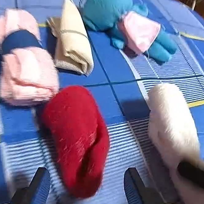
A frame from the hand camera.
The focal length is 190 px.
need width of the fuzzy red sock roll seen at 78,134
roughly 0.046 metres
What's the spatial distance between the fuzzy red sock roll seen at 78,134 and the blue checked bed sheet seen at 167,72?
roughly 0.194 metres
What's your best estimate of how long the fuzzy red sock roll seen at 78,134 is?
roughly 0.089 metres
